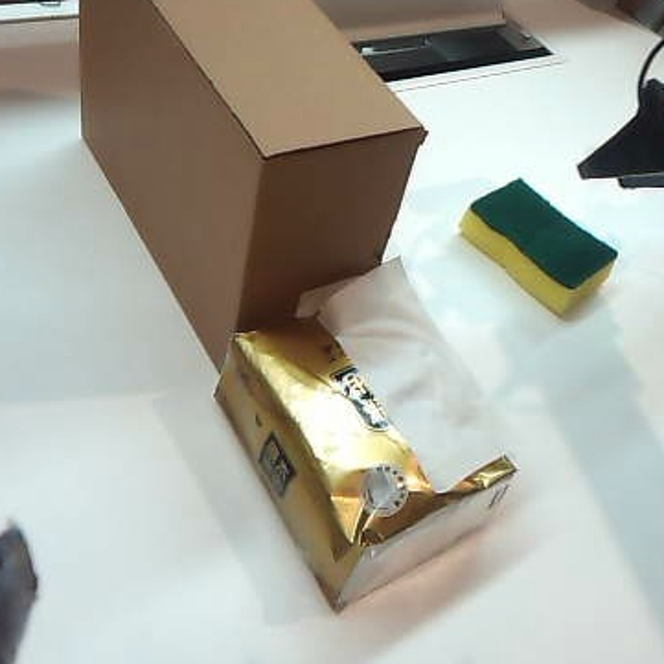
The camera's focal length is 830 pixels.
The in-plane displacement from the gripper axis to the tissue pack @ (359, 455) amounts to 1 in to the left and 8 in down.
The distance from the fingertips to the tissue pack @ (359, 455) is 12 in.
